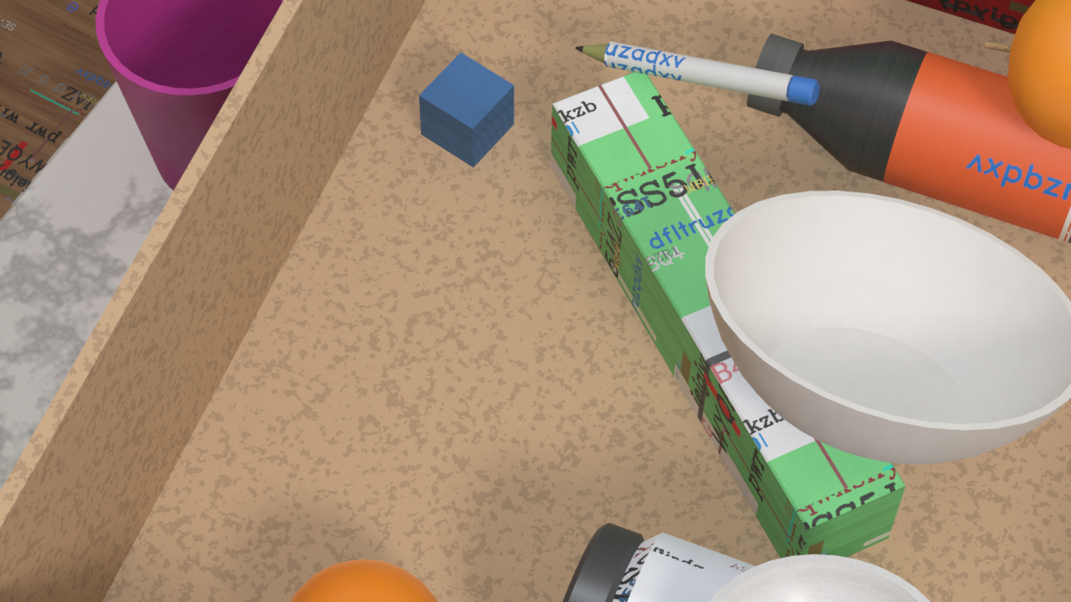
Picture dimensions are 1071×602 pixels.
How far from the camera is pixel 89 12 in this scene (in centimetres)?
196.9

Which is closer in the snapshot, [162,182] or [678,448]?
[678,448]

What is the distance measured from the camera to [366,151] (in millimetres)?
918

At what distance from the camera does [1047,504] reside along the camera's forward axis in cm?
84.1

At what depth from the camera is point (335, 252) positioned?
89.3cm

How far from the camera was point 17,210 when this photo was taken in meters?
0.905

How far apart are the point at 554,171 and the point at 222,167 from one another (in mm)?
168

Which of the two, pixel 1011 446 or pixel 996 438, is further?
pixel 1011 446

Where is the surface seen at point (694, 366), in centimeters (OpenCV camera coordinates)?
(5.7, 2.4, 83.6)

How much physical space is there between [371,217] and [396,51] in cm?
8.0

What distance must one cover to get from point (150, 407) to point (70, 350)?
0.290 ft

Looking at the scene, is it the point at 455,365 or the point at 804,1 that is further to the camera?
the point at 804,1

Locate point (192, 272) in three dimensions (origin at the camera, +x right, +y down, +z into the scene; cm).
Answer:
(-11.7, -1.0, 79.2)

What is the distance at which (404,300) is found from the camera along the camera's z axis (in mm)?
882

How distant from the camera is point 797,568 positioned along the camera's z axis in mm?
729

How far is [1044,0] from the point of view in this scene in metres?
0.828

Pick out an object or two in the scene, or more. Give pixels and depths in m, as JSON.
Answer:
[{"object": "box", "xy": [663, 281], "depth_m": 0.837}, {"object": "pen", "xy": [705, 72], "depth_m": 0.866}]

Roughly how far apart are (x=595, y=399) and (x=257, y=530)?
0.133 m
